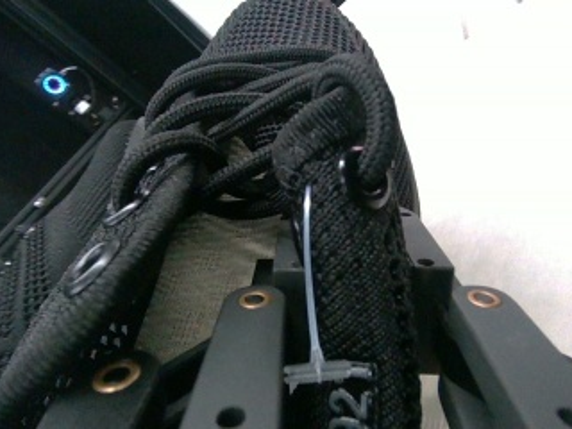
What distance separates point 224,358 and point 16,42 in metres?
1.527

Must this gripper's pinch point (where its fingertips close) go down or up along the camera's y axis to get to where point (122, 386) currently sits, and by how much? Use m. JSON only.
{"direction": "down", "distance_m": 0.021}

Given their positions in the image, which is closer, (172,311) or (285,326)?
(285,326)

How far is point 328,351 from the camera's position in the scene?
0.070m

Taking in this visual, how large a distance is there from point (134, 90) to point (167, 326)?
4.821 feet

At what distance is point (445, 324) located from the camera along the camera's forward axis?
74 mm

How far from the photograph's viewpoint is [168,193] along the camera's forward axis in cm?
8.9

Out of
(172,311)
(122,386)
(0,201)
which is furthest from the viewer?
(0,201)

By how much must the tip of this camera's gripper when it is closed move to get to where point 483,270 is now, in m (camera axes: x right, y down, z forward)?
(0.180, 0.049, 0.261)

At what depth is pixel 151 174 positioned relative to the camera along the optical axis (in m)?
0.094

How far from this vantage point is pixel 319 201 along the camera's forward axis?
77mm

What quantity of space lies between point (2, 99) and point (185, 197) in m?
1.407

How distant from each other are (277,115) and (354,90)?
0.087 ft

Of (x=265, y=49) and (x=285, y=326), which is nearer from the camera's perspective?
(x=285, y=326)

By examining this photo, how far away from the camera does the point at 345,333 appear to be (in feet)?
0.230

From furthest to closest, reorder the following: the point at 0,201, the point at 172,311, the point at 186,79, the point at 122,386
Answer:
the point at 0,201, the point at 186,79, the point at 172,311, the point at 122,386

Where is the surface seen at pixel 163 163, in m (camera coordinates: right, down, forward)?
(-0.029, -0.012, 0.095)

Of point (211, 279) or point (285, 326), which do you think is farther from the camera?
point (211, 279)

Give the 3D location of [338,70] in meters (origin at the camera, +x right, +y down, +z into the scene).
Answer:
(0.011, -0.030, 0.081)

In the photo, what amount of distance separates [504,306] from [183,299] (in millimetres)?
71

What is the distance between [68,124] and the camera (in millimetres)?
1292

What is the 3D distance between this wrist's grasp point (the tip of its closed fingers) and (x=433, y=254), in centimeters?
3.2

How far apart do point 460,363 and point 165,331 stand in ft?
0.202

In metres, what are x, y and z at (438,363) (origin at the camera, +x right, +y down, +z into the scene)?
(0.031, 0.030, 0.076)

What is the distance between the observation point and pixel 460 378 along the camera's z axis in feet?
0.223

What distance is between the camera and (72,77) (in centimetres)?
131.2

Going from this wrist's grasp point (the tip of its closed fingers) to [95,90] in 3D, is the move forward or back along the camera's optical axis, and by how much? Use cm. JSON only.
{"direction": "forward", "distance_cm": 123.4}
